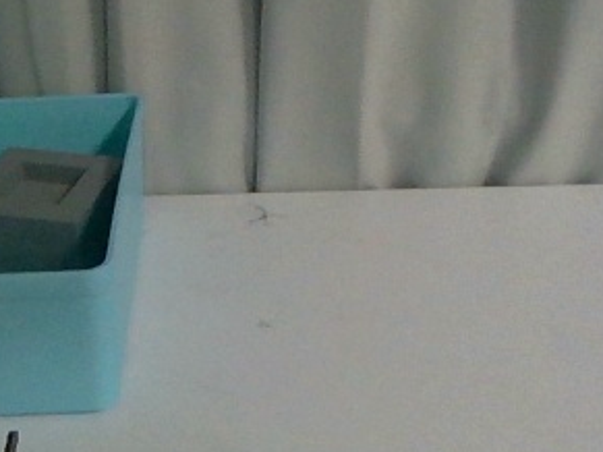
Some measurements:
The estimated depth of the point at (566, 32) from the camera is 64.1 cm.
As the crow flies, the point at (210, 173) to the point at (117, 436) is 28.1 cm.
In this photo, of the point at (264, 129) and the point at (117, 436), the more distant one is the point at (264, 129).
The picture puts the point at (579, 390) at a depth of 50.3 cm.
Along the camera's viewing axis, the point at (19, 102) is 59.4 cm out.
Measured from the camera, the point at (342, 233) is 64.6 cm away.
The range from the camera to the point at (210, 173) is 68.4 cm.
